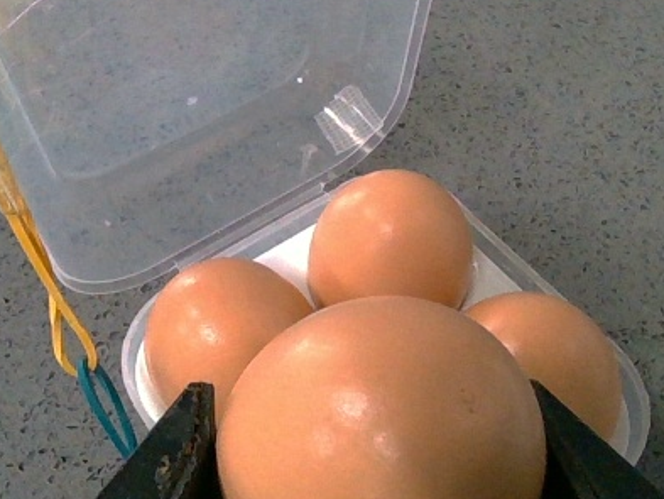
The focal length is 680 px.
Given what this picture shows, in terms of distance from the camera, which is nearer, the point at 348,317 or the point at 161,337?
the point at 348,317

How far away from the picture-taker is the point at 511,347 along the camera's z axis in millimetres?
138

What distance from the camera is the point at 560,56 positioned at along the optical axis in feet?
0.941

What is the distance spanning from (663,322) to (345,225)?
0.113 metres

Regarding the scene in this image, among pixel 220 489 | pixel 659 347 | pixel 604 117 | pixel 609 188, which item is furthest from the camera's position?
pixel 604 117

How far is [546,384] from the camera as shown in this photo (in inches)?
5.27

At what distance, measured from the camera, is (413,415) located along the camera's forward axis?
0.250 feet

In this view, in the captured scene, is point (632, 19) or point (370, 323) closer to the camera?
point (370, 323)

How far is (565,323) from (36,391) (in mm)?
147

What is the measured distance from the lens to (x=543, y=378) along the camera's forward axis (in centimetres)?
13.5

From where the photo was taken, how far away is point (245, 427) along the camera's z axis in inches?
3.23

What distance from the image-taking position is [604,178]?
246 mm

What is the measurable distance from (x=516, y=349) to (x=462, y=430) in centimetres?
6.5

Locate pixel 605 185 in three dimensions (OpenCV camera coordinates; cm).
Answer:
(9.7, -2.3, 24.4)

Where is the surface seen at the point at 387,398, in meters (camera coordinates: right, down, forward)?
(0.006, 0.017, 0.077)

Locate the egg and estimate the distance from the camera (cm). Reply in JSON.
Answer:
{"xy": [380, 459], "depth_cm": 7.4}

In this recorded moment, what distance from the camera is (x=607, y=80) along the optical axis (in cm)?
27.8

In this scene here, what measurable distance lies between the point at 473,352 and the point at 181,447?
0.037 m

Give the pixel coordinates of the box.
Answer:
[206,43]
